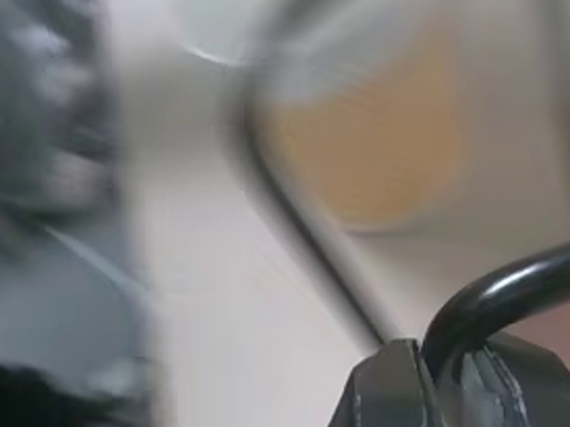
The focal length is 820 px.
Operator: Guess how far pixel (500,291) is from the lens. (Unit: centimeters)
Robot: 8.8 centimeters from the camera.
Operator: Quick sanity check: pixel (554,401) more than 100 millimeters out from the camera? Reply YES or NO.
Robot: NO
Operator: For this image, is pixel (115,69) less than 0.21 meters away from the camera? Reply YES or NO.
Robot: NO
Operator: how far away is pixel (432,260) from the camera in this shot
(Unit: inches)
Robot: 9.7 inches or so.
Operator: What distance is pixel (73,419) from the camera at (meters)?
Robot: The camera is 0.956 meters from pixel (73,419).
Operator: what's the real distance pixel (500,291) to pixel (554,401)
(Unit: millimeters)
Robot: My estimate is 18 millimeters.
